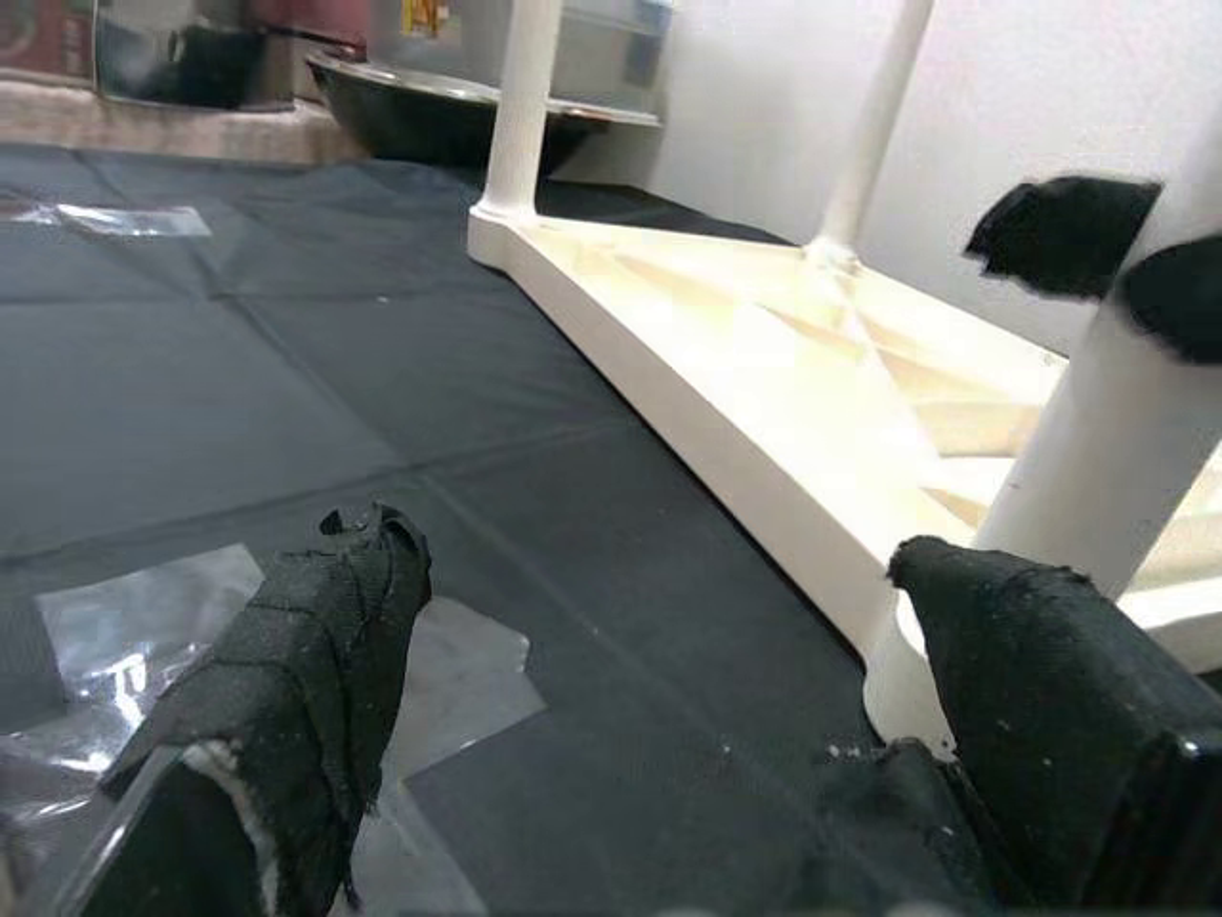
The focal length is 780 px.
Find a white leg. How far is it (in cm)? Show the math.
Pixel: (506, 201)
Edges: (495, 126), (544, 136)
Size in pixels = √((544 - 495)² + (136 - 126)²) = 50 px
Actual size ≈ 2.9 cm
Depth = focal length · actual size / size in pixels = 780 · 2.9 / 50 = 45.2 cm
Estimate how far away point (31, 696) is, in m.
0.160
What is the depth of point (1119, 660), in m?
0.067
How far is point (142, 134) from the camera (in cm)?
70.4
